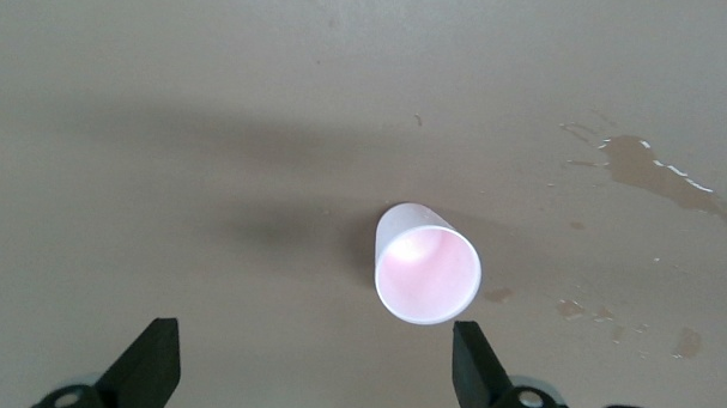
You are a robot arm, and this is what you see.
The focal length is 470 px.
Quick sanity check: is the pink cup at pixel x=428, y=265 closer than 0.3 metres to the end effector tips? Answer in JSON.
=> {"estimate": true}
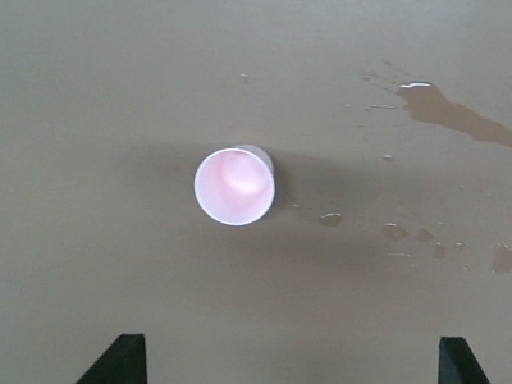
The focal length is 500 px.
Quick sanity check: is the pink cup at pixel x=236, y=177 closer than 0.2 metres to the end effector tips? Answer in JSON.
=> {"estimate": false}
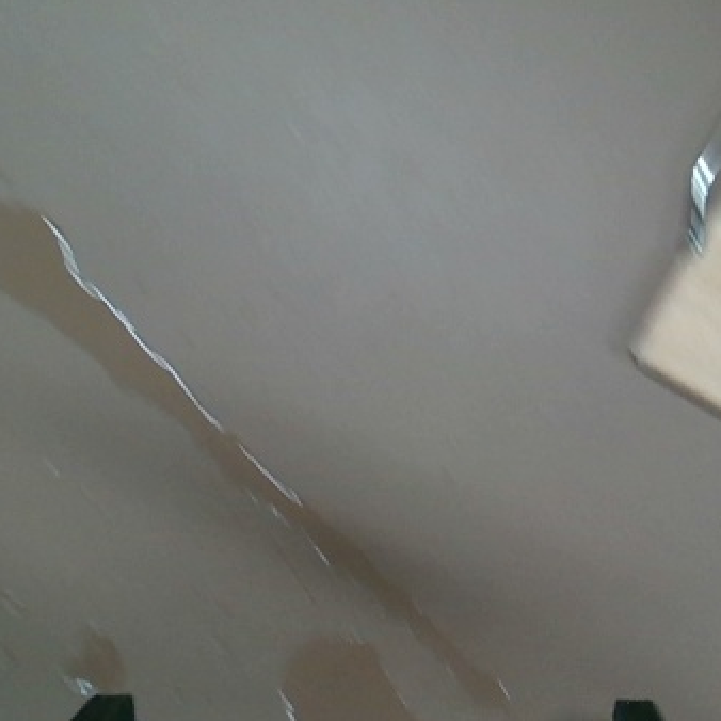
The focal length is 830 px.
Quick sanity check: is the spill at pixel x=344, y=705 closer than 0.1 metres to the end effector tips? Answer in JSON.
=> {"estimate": false}
